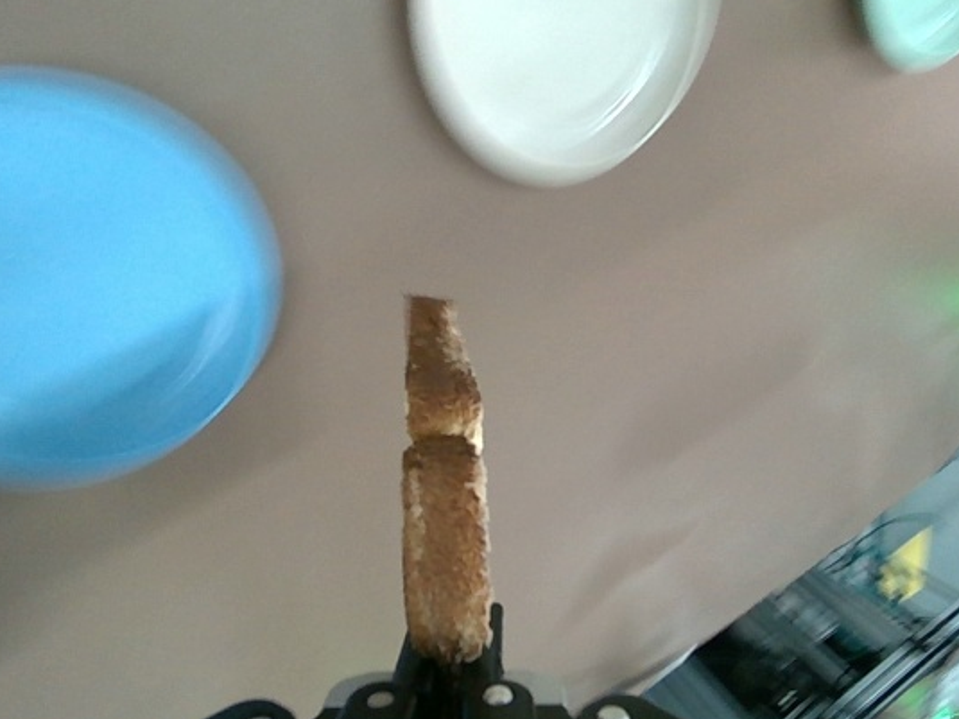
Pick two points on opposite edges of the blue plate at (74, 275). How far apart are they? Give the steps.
Actual span ≈ 20.8 cm
Opposite edges: (102, 81), (102, 477)
Apparent span = 477 − 81 = 396 px
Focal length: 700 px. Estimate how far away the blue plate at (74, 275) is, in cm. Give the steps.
Depth = focal length × actual span ÷ apparent span = 700 × 20.8 ÷ 396 = 36.8 cm
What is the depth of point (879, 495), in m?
0.916
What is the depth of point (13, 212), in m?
0.322
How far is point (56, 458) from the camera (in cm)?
37.2
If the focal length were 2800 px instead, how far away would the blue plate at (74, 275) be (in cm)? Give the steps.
Depth = focal length × actual span ÷ apparent span = 2800 × 20.8 ÷ 396 = 147.1 cm
